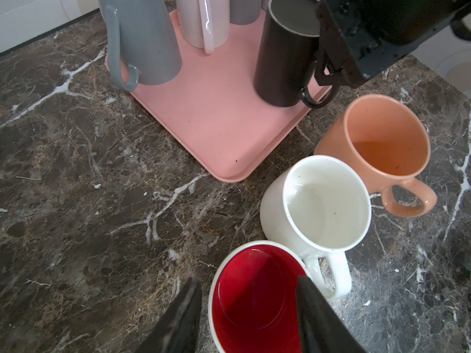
the black mug @ (284, 61) side relative to gripper (left/right) - right
Cam view up-or-down from the tool axis for the black mug @ (284, 61) - up
